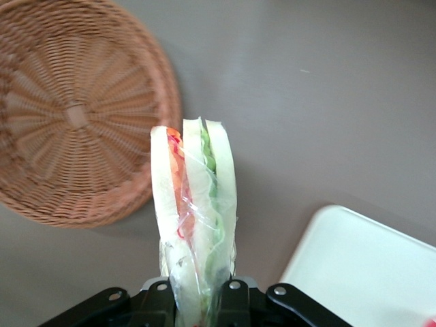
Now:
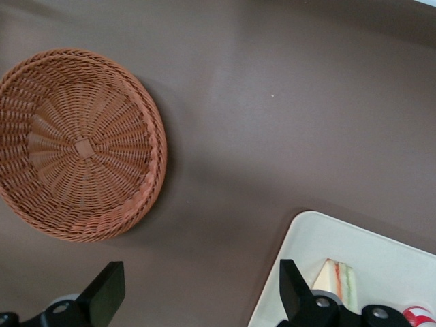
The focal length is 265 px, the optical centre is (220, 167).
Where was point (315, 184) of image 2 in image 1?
[342, 177]
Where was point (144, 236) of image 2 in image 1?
[142, 224]
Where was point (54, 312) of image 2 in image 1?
on the gripper
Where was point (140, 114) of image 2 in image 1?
[148, 79]
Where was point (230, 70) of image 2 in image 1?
[258, 37]
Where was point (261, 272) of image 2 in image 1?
[274, 272]
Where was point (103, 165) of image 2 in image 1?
[98, 138]
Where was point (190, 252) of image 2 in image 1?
hidden
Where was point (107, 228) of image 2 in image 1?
[101, 213]
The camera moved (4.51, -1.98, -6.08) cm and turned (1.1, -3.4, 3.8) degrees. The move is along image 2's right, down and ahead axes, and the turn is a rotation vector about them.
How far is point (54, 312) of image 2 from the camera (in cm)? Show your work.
Same point in image 1: it moves with the camera, so can't triangulate
Depth by eye ≈ 9.8 cm
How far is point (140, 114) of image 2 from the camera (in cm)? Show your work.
Same point in image 1: (148, 79)
Lens distortion: small
Corrected for the turn = (148, 79) rotated by (-1.1, 3.4, -3.8) degrees = (160, 90)
Parallax in y = 90 - 114 = -24 px
Pixels from centre = 90 - 167 = -77 px
Depth = (focal length · move down - pixels from centre · move ahead) / parallax = (265 · (-1.98) - (-77) · (-6.08)) / (-24) = (-524.7 - 468.16) / (-24) = -992.86 / (-24) = 41.4 cm
